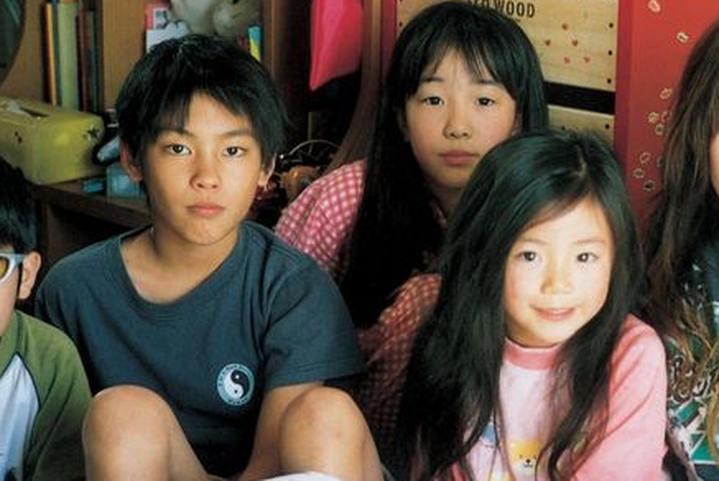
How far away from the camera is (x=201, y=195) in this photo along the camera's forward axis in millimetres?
1748

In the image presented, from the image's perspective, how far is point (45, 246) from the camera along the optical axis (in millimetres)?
2934

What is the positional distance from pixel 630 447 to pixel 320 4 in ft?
3.63

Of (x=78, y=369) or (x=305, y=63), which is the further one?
(x=305, y=63)

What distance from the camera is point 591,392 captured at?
1.53 meters

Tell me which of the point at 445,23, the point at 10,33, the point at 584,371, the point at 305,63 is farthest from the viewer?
the point at 10,33

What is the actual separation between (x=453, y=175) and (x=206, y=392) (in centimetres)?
46

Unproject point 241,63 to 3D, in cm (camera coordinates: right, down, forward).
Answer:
(-14, -21, 183)

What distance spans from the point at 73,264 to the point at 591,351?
2.16 ft

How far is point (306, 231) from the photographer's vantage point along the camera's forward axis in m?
2.14

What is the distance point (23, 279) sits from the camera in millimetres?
1746

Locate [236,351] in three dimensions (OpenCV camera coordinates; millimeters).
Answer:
(-144, 130, 1783)

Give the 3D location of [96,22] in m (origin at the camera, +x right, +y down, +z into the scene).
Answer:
(-0.50, -0.41, 2.94)

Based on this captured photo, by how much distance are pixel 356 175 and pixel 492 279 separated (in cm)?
64

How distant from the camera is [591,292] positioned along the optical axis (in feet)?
5.02

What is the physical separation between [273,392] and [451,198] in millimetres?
489

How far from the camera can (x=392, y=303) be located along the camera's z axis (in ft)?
6.52

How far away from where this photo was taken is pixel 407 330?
1870mm

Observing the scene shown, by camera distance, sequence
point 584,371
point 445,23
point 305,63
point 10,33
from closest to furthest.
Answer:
1. point 584,371
2. point 445,23
3. point 305,63
4. point 10,33

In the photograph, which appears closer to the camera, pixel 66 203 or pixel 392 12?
pixel 392 12

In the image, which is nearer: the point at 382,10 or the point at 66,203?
the point at 382,10

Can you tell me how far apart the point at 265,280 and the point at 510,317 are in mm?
345

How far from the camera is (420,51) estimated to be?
2.03 metres
